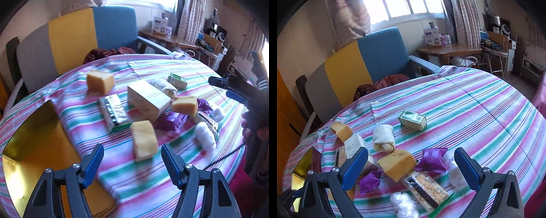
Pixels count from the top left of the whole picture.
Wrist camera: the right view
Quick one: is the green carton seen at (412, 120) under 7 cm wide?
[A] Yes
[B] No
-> [A] Yes
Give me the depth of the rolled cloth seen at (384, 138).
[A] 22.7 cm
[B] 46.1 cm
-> [A] 22.7 cm
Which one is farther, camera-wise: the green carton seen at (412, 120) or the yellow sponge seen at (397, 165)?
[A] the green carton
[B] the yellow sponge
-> [A] the green carton
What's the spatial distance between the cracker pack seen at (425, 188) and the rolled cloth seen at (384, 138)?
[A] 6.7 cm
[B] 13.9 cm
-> [B] 13.9 cm
